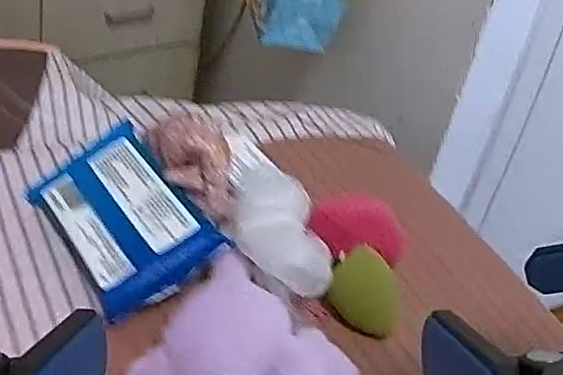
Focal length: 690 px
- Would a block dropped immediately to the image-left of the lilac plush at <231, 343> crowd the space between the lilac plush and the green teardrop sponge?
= no
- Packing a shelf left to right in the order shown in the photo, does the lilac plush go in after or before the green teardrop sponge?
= before
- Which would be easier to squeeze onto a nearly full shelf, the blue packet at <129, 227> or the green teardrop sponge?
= the green teardrop sponge
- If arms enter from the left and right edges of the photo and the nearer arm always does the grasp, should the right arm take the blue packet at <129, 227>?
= no
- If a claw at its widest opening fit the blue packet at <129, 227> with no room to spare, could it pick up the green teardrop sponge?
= yes
